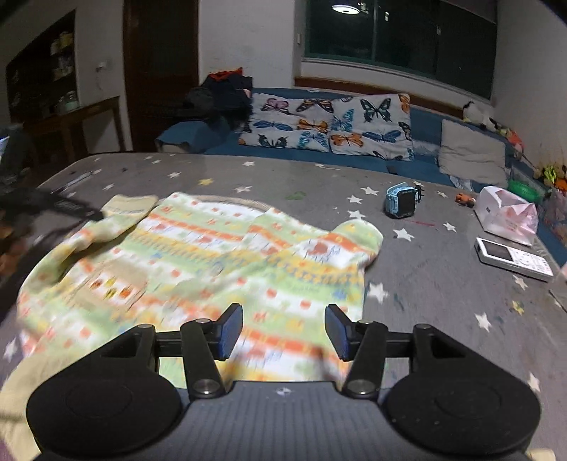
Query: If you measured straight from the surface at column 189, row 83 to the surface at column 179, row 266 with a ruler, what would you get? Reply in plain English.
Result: Looks like 2.3 meters.
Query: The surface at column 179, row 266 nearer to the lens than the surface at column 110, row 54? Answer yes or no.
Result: Yes.
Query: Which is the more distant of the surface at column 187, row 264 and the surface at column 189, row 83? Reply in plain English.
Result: Looks like the surface at column 189, row 83.
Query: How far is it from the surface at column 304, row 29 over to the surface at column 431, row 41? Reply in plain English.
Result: Around 1.3 meters.
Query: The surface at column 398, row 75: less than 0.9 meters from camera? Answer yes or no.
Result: No.
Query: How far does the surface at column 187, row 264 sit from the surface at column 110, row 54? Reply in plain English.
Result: I get 2.9 meters.
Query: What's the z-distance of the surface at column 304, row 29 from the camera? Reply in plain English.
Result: Its depth is about 1.9 meters.
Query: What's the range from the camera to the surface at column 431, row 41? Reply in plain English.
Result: The depth is 1.7 meters.
